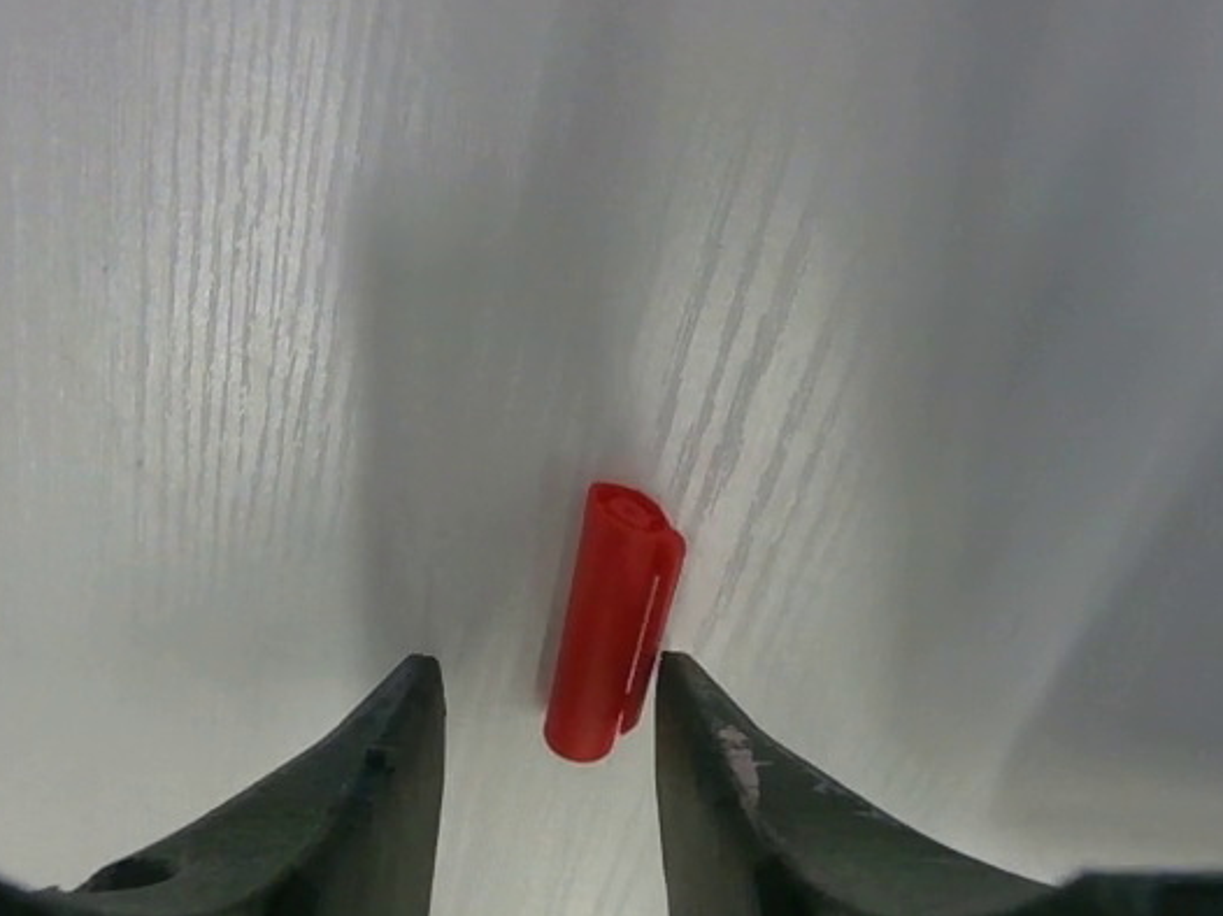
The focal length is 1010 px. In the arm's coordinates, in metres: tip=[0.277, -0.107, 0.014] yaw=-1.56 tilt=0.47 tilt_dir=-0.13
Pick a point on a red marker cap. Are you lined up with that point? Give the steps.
Red marker cap: at (628, 542)
Where the gripper would land: (544, 658)
Gap right in the picture ~ 0.012 m
Gap up in the picture ~ 0.022 m
Picture right, in the arm's axes = (cos(yaw), sin(yaw)) = (cos(-1.56), sin(-1.56)) = (0.011, -1.000)
Picture up, in the arm's axes = (-sin(yaw), cos(yaw)) = (1.000, 0.011)
Move = gap right * picture right + gap up * picture up = 0.012 * (0.011, -1.000) + 0.022 * (1.000, 0.011) = (0.022, -0.012) m
Target = tip + move = (0.277, -0.107) + (0.022, -0.012) = (0.299, -0.119) m
Length of the move = sqrt(0.022**2 + (-0.012)**2) = 0.025 m
Lined up (within 0.02 m)? 0.025 >= 0.02, so no
